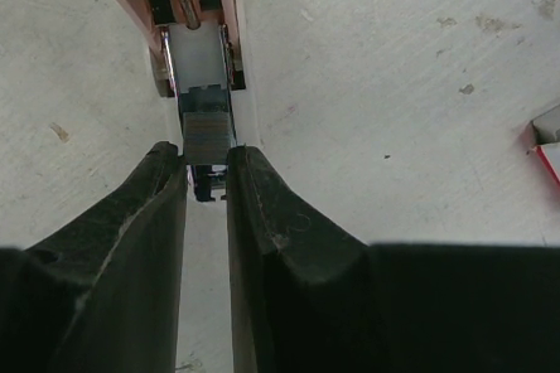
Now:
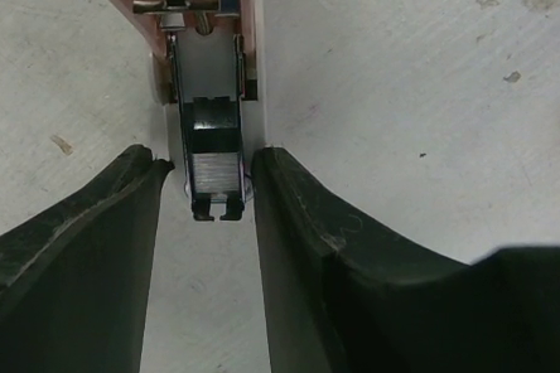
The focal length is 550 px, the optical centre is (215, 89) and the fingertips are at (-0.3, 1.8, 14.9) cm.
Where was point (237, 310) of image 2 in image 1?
[211, 300]
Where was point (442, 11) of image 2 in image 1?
[407, 27]
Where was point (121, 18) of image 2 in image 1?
[120, 11]
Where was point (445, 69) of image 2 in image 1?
[409, 79]
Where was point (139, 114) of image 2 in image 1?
[133, 106]
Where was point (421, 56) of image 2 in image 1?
[389, 66]
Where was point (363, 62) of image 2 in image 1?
[338, 69]
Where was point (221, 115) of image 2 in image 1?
[213, 103]
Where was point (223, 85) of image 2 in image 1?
[213, 74]
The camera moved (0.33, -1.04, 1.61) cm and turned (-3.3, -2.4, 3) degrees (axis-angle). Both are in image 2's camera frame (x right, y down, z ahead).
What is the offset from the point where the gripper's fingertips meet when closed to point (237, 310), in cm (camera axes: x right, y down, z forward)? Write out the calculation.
Match in image 1: (211, 300)
Lens distortion: small
Corrected for the turn = (211, 300) rotated by (3.3, 2.4, -3) degrees = (244, 264)
Parallax in y = 264 − 310 = -46 px
Pixels from centre = 264 − 89 = 175 px
Depth = (focal length × move down − pixels from centre × move ahead) ÷ parallax = (550 × (-1.04) − 175 × 1.61) ÷ (-46) = (-572 − 281.75) ÷ (-46) = -853.75 ÷ (-46) = 18.6 cm
Right of the camera = (x − centre x) × depth ÷ focal length = (237 − 215) × 18.6 ÷ 550 = 0.7 cm
Down from the camera = (y − centre y) × depth ÷ focal length = (310 − 89) × 18.6 ÷ 550 = 7.5 cm
Offset = (right, down, depth) − fingertips = (0.7, 7.5, 18.6) − (-0.3, 1.8, 14.9) = (1.0, 5.7, 3.7) cm
Between the fingers? no
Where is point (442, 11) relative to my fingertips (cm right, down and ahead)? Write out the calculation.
Match in image 1: (407, 27)
Lens distortion: small
Corrected for the turn = (407, 27) rotated by (3.3, 2.4, -3) degrees = (431, -17)
Parallax in y = -17 − 11 = -28 px
Pixels from centre = -17 − 89 = -106 px
Depth = (focal length × move down − pixels from centre × move ahead) ÷ parallax = (550 × (-1.04) − (-106) × 1.61) ÷ (-28) = (-572 − (-170.66)) ÷ (-28) = -401.34 ÷ (-28) = 14.3 cm
Right of the camera = (x − centre x) × depth ÷ focal length = (442 − 215) × 14.3 ÷ 550 = 5.9 cm
Down from the camera = (y − centre y) × depth ÷ focal length = (11 − 89) × 14.3 ÷ 550 = -2.0 cm
Offset = (right, down, depth) − fingertips = (5.9, -2.0, 14.3) − (-0.3, 1.8, 14.9) = (6.2, -3.8, -0.6) cm
Between the fingers? no
